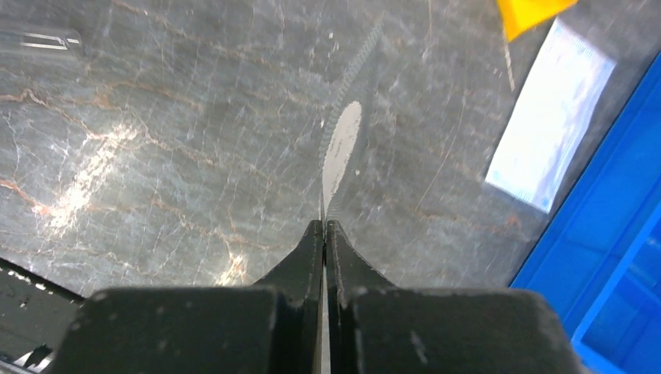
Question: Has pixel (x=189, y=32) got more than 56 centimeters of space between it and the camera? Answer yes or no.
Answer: No.

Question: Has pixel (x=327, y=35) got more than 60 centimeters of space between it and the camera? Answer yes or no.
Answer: No.

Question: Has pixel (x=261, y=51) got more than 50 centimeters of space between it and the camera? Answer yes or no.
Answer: No.

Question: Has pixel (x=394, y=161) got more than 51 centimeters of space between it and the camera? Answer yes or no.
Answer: No.

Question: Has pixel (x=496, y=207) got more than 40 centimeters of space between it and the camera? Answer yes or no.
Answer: No.

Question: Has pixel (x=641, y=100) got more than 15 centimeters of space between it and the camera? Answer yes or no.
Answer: Yes.

